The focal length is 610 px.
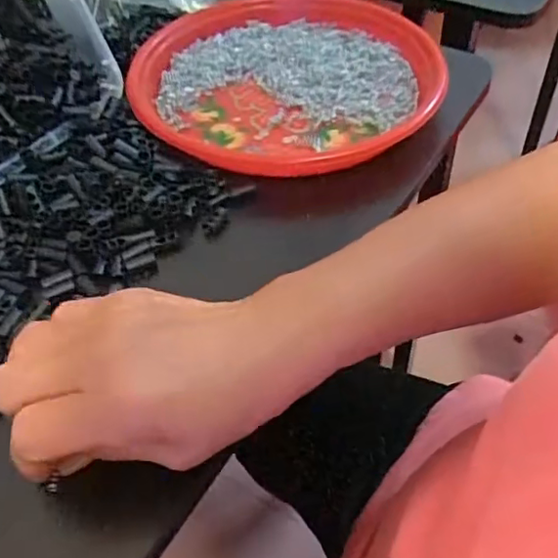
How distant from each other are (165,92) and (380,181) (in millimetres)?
189

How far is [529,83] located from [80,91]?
4.199 feet

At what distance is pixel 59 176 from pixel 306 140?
17.1 cm

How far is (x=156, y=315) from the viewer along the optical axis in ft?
0.884

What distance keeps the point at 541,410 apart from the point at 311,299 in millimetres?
114

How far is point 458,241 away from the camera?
309 millimetres

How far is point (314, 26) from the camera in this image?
0.541m

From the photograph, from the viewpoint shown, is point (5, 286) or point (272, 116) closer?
point (5, 286)

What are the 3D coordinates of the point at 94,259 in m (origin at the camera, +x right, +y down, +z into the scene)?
(-0.109, -0.012, 0.369)

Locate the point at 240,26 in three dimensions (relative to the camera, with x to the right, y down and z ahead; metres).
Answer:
(-0.034, -0.226, 0.547)

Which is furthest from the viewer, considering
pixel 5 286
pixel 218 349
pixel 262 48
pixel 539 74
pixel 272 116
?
pixel 539 74

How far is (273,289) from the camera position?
302 millimetres

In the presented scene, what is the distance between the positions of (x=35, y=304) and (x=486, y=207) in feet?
0.836

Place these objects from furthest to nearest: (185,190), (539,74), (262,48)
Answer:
(539,74), (262,48), (185,190)

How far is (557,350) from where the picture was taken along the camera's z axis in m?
0.253

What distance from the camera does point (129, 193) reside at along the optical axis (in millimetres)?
396

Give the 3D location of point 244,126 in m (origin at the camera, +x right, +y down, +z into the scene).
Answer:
(-0.025, -0.115, 0.461)

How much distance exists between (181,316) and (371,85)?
0.299 metres

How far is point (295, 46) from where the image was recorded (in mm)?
519

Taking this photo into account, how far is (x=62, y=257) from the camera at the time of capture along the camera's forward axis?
0.371 m

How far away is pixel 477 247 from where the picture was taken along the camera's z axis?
0.311 m

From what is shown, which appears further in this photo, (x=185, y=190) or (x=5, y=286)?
(x=185, y=190)

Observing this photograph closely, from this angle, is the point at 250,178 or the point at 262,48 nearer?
the point at 250,178
